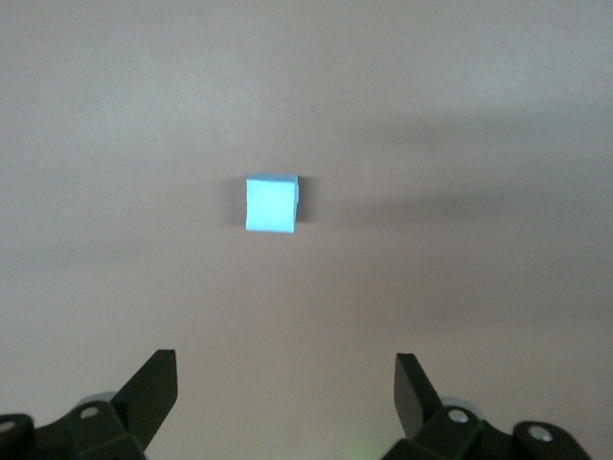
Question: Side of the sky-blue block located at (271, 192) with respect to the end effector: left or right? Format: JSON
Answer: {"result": "left"}

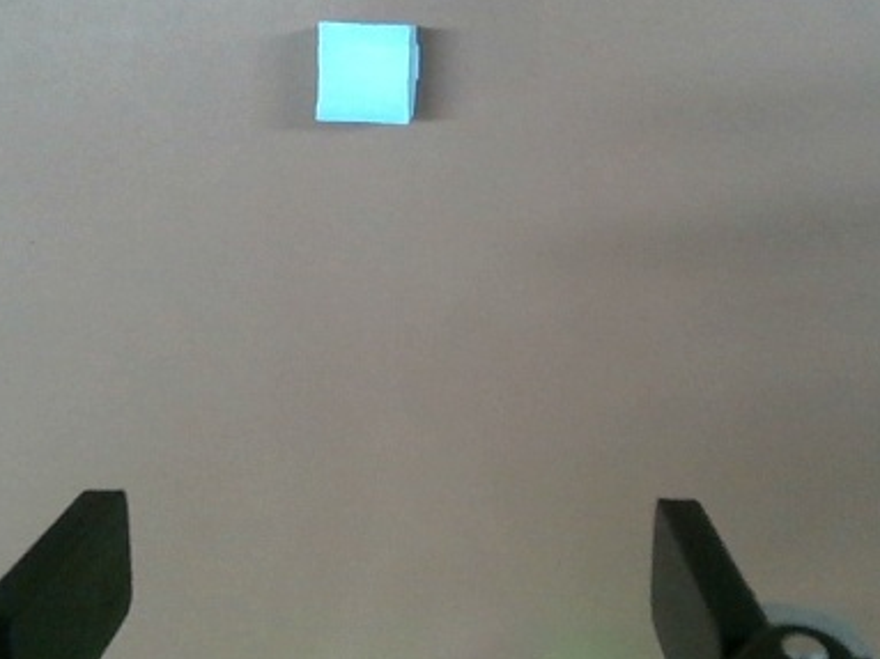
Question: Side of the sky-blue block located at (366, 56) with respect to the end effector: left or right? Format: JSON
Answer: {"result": "left"}

